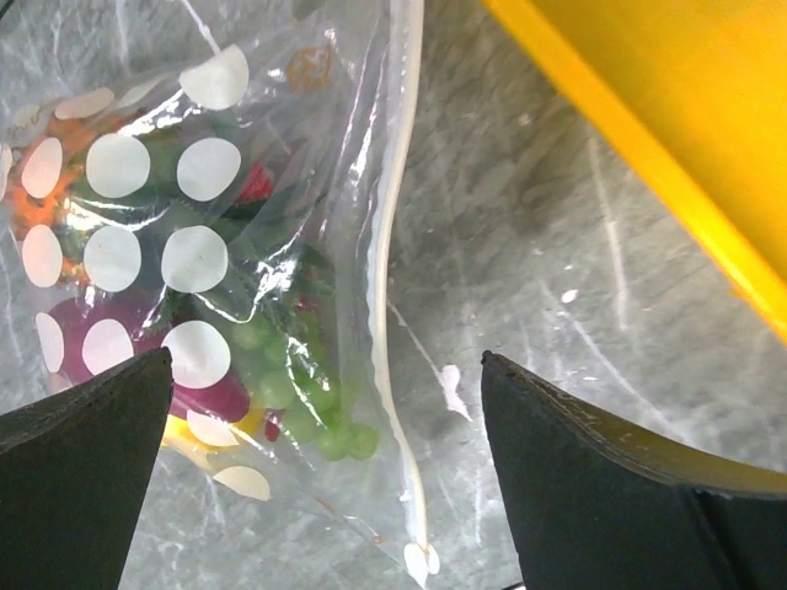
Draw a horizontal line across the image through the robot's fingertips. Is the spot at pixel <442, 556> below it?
yep
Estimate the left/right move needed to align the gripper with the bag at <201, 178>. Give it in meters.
left by 0.057 meters
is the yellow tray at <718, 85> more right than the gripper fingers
yep
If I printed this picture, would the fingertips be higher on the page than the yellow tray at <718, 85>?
nope
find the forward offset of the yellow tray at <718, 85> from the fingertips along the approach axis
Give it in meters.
0.151 meters
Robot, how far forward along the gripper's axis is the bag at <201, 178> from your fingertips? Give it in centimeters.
10.0 centimeters
